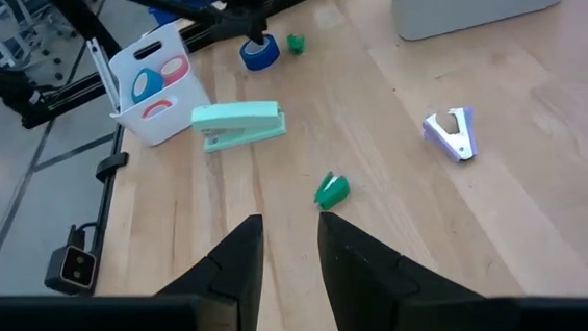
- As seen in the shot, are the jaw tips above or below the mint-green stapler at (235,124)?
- Below
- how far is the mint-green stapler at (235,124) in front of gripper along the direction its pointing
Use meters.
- 0.326 meters
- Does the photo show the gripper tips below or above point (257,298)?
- Above
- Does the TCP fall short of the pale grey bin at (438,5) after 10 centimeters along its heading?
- Yes
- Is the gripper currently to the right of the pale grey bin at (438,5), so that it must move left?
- No
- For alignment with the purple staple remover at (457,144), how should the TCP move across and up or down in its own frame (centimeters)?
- Right 18.2 centimeters, down 3.5 centimeters
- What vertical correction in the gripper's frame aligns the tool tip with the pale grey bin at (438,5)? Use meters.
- Up 0.098 meters
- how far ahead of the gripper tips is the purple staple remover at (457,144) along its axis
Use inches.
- 8.5 inches
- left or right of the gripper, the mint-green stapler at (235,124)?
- Left
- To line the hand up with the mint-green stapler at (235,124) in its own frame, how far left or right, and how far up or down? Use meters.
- Left 0.038 meters, down 0.042 meters
